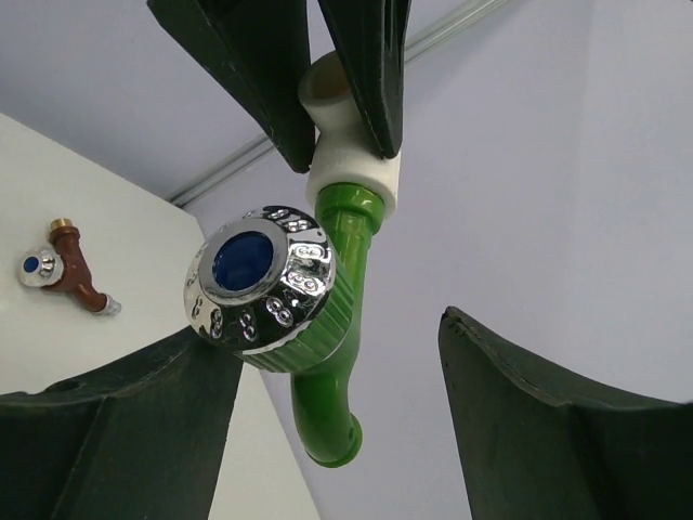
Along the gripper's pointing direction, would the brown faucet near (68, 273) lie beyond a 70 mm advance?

yes

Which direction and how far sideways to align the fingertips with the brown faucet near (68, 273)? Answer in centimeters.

26.4 cm to the left

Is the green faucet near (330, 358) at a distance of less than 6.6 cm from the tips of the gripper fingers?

yes

